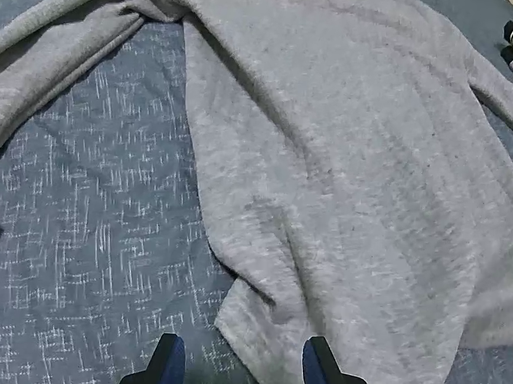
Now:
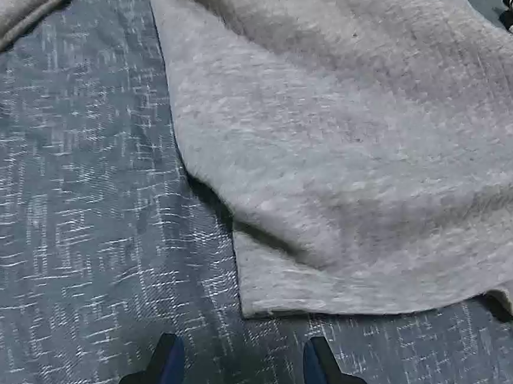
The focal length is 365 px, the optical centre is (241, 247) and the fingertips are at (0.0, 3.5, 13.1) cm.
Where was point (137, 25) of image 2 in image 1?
[179, 78]
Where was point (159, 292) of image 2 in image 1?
[209, 307]
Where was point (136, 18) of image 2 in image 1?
[177, 71]
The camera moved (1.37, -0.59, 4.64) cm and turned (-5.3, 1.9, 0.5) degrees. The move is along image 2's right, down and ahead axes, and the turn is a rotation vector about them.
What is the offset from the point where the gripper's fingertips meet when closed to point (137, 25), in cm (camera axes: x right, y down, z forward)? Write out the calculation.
Match in image 1: (179, 78)
Lens distortion: too large to triangulate
Depth ≈ 23.9 cm
Right of the camera ≈ -8.1 cm
Down from the camera ≈ -17.4 cm
Offset = (right, down, depth) − fingertips = (-8.1, -17.4, 23.9) − (0.0, 3.5, 13.1) = (-8.1, -20.9, 10.8) cm
Between the fingers? no
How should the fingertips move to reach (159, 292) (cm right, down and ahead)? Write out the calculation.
Match in image 1: (209, 307)
Lens distortion: small
With the camera's turn undone = (209, 307) rotated by (5.3, -1.9, -0.5) degrees = (198, 273)
Shift in x = 198 − 159 = 39 px
Pixels from centre = 198 − 241 = -43 px
Depth = (focal length × move right − pixels from centre × move ahead) / shift = (365 × 1.37 − (-43) × 4.64) / 39 = (500.05 − (-199.52)) / 39 = 699.57 / 39 = 17.9 cm
Right of the camera = (x − centre x) × depth / focal length = (159 − 241) × 17.9 / 365 = -4.0 cm
Down from the camera = (y − centre y) × depth / focal length = (292 − 247) × 17.9 / 365 = 2.2 cm
Offset = (right, down, depth) − fingertips = (-4.0, 2.2, 17.9) − (0.0, 3.5, 13.1) = (-4.0, -1.3, 4.8) cm
Between the fingers? no
